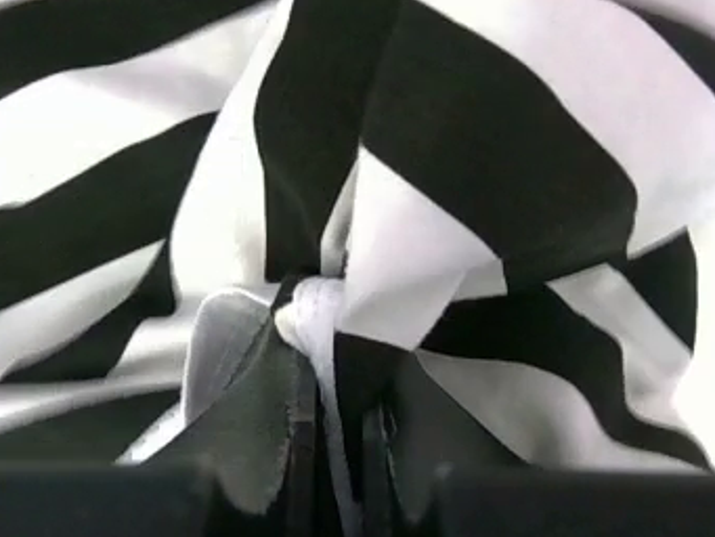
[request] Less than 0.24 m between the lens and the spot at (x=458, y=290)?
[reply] Yes
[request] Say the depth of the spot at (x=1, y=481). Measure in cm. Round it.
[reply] Somewhere near 3 cm.
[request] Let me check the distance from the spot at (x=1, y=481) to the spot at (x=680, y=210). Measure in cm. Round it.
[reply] Roughly 14 cm.
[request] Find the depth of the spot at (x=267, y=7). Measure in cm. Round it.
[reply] Somewhere near 16 cm.
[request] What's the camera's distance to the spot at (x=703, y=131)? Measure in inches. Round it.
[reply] 6 in.
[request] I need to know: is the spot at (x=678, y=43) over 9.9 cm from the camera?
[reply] Yes
